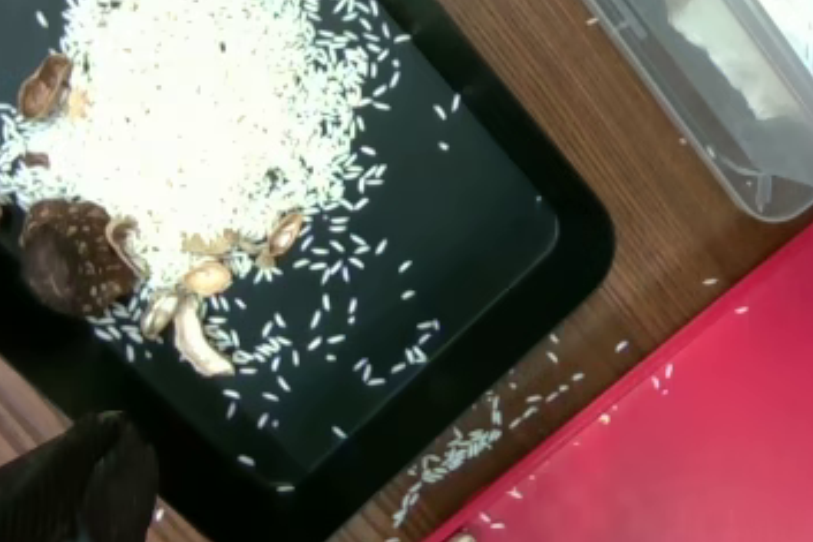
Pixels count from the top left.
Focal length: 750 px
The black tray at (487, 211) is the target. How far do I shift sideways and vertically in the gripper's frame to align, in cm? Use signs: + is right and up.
(-0.9, -7.5)
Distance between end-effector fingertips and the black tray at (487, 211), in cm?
22.1
